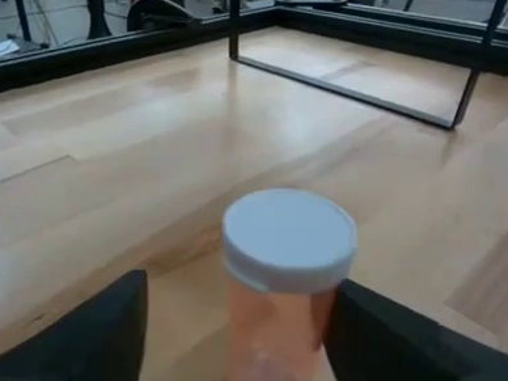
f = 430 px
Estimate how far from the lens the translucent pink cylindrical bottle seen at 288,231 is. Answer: Roughly 8.3cm from the viewpoint.
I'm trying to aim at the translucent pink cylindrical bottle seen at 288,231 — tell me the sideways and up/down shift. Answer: I'd say 0.8cm right and 2.4cm up.
